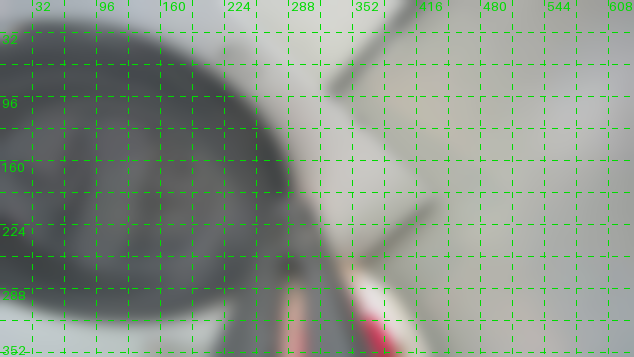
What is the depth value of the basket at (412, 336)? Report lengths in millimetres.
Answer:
389 mm.
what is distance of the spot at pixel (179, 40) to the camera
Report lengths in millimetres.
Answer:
304 mm.
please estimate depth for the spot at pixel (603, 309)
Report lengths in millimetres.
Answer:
322 mm.
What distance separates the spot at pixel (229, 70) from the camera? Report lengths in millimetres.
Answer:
333 mm.
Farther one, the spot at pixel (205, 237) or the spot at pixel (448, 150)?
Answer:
The spot at pixel (448, 150).
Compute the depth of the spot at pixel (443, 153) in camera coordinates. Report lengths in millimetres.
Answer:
633 mm.
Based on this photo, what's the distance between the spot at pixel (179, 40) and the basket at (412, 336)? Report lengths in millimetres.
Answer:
484 mm.
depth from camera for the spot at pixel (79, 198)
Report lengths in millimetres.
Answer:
388 mm.
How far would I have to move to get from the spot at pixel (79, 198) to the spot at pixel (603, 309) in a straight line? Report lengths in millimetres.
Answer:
716 mm.
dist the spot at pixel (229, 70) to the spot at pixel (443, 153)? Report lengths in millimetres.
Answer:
493 mm.
